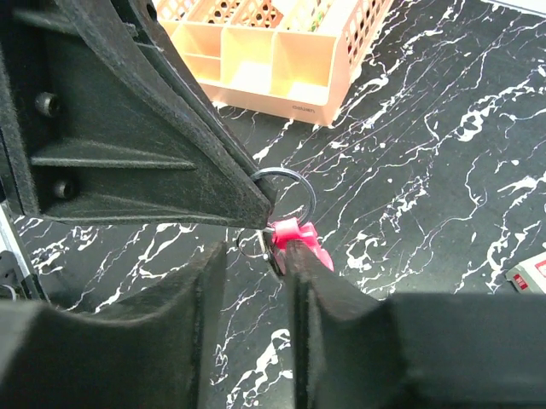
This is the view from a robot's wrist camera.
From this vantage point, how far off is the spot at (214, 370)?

It's about 0.349 m away.

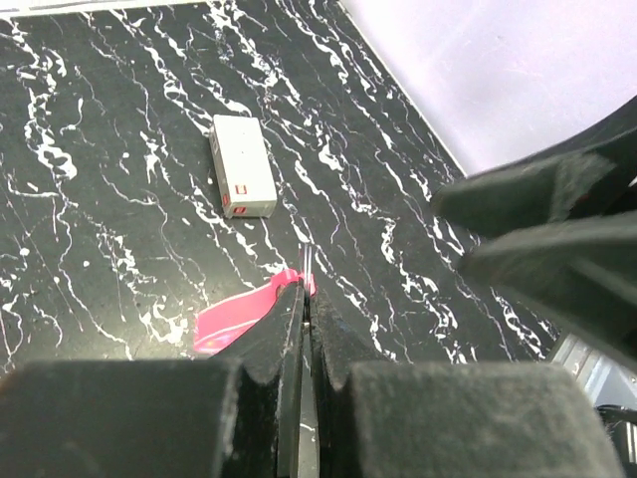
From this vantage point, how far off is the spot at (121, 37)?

It's about 0.468 m away.

